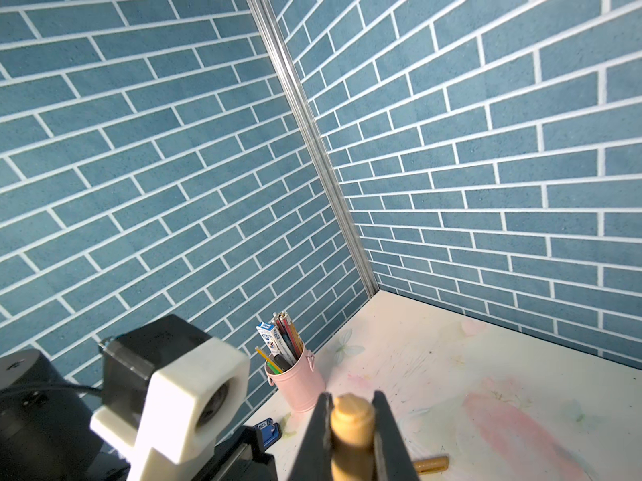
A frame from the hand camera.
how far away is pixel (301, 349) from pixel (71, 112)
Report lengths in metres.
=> About 0.562 metres
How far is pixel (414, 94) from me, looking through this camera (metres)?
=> About 0.461 metres
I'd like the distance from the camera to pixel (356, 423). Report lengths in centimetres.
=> About 7.5 centimetres
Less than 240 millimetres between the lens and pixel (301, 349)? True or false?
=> False
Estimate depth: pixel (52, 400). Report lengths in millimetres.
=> About 128 millimetres
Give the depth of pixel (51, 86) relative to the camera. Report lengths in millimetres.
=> About 481 millimetres
